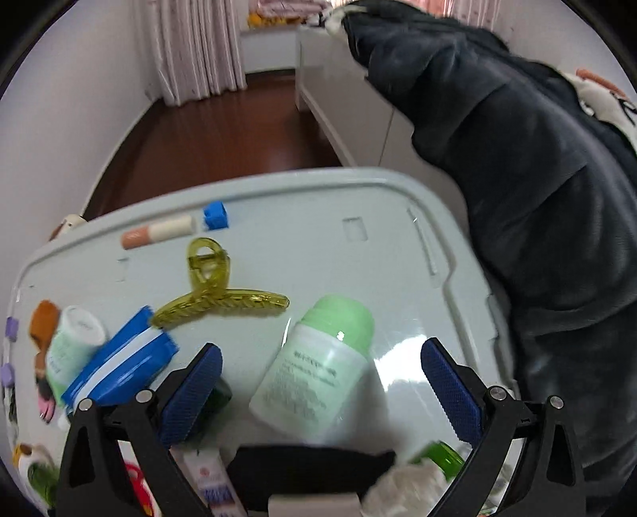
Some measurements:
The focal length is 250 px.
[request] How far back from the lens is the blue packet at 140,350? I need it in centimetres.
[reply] Roughly 13.3 centimetres from the viewpoint.
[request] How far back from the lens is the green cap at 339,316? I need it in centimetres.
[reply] Roughly 12.6 centimetres from the viewpoint.
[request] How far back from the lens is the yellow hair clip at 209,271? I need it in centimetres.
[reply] Roughly 15.5 centimetres from the viewpoint.
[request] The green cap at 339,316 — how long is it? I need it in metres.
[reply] Roughly 0.037 metres at its longest.
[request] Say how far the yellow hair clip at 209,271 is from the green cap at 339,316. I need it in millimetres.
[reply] It comes to 93 millimetres.
